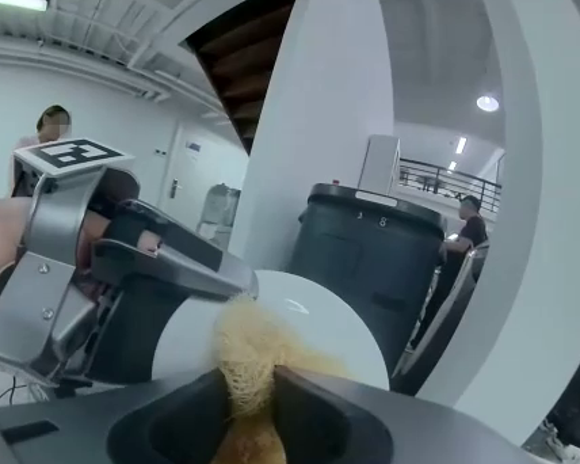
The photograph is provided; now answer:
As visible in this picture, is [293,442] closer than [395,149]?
Yes

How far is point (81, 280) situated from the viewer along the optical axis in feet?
0.248

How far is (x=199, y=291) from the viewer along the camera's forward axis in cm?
11.8

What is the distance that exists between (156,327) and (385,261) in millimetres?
679

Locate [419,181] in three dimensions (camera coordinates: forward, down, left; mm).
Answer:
(4730, -1288, -3140)

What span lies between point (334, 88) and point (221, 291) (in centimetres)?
133.3

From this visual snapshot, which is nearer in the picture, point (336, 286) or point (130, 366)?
point (130, 366)

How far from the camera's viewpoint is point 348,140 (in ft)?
4.713

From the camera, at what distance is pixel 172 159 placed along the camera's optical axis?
9.380 feet

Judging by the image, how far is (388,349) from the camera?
2.046ft

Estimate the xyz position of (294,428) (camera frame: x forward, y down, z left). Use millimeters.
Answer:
(72, 93, -6)

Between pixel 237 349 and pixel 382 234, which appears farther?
pixel 382 234

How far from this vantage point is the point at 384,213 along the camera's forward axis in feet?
2.142

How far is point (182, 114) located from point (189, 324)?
3613mm

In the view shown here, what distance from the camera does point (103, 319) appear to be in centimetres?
8.6

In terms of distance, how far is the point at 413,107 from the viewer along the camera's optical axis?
174.07 inches

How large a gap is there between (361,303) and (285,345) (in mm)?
634
